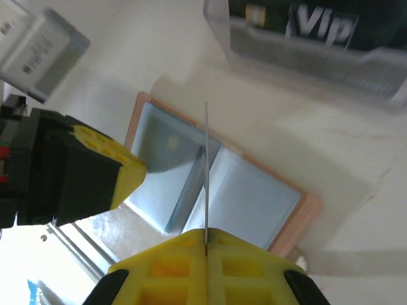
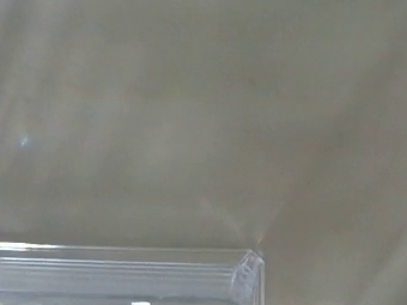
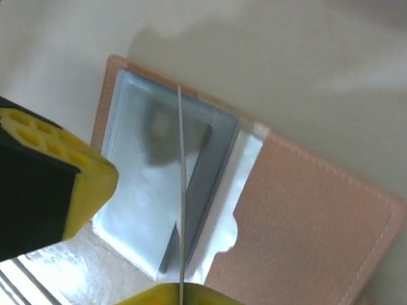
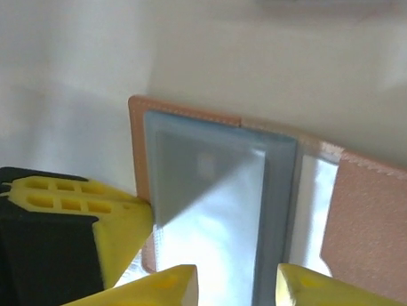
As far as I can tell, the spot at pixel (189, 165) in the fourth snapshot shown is 14.4 cm from the camera.
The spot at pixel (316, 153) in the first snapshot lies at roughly 15.2 cm from the camera.
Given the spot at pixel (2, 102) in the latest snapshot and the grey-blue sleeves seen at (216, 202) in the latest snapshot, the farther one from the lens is the spot at pixel (2, 102) in the latest snapshot.
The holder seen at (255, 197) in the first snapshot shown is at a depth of 16.8 cm.
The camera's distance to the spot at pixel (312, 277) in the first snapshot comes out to 16.6 cm.
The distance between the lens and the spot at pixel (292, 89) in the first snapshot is 15.3 cm.
